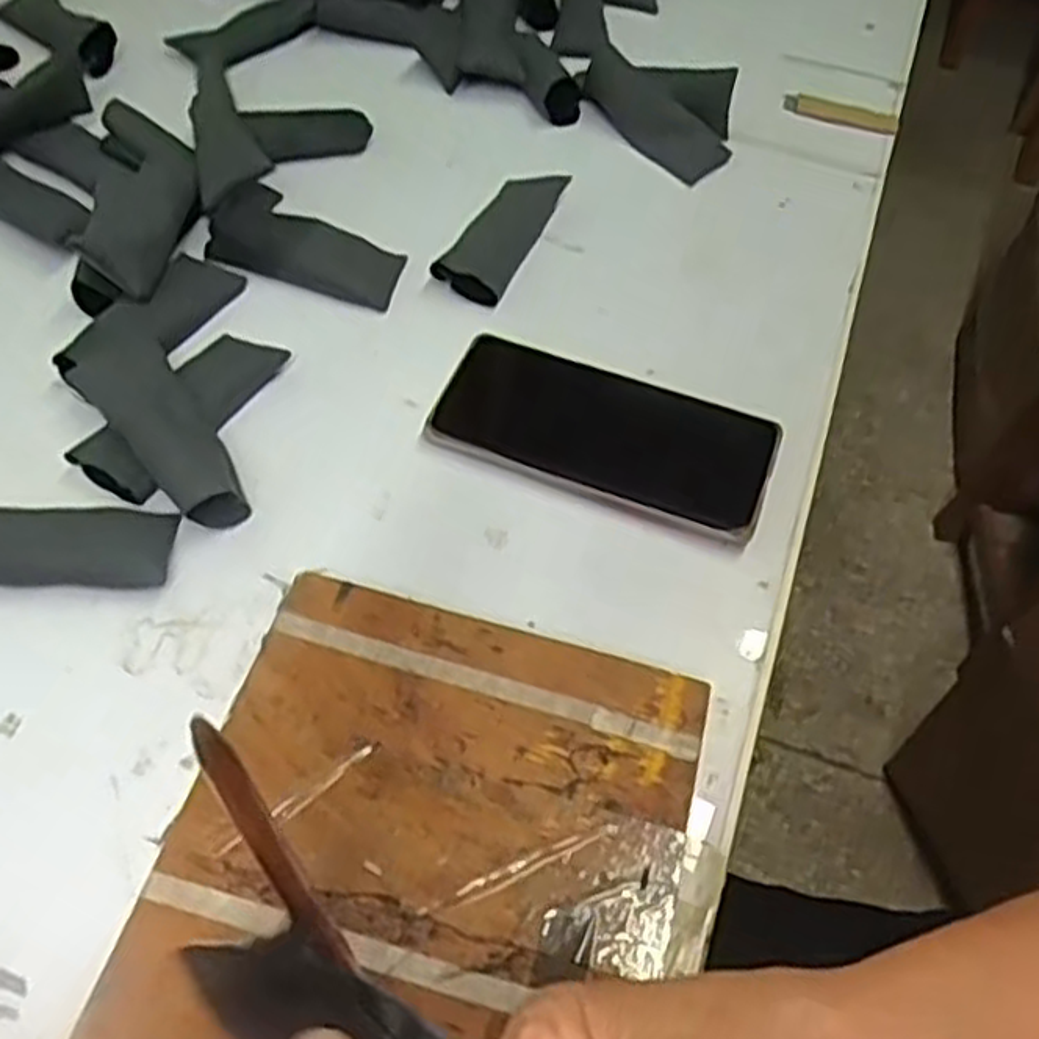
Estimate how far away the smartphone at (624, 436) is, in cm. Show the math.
Opposite edges: (442, 390), (765, 490)
Physical span parallel to the image plane ≈ 16.4 cm
Span in pixels = sqrt((765 - 442)^2 + (490 - 390)^2) = 338 px
Focal length ≈ 980 px
Distance from the camera = focal length * physical span / span in pixels = 980 * 16.4 / 338 = 47.6 cm
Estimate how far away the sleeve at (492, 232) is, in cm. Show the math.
Opposite edges: (554, 175), (474, 302)
Physical span parallel to the image plane ≈ 8.4 cm
Span in pixels = sqrt((554 - 474)^2 + (302 - 175)^2) = 150 px
Distance from the camera = focal length * physical span / span in pixels = 980 * 8.4 / 150 = 54.9 cm
